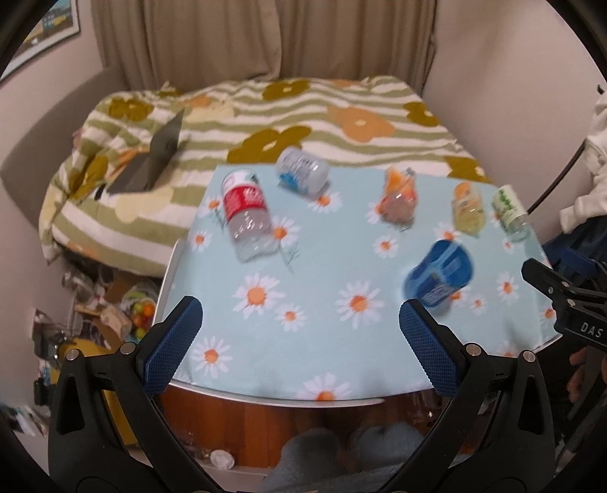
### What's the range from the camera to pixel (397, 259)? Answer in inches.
roughly 13.0 inches

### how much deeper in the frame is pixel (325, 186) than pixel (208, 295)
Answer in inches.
roughly 4.7 inches

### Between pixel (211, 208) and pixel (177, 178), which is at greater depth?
pixel (177, 178)

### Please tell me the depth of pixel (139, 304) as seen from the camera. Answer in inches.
roughly 31.1 inches

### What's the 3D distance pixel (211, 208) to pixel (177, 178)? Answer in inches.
roughly 18.2 inches

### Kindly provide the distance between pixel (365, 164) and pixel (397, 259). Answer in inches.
roughly 17.4 inches

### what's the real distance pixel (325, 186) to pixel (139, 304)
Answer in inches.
roughly 36.1 inches

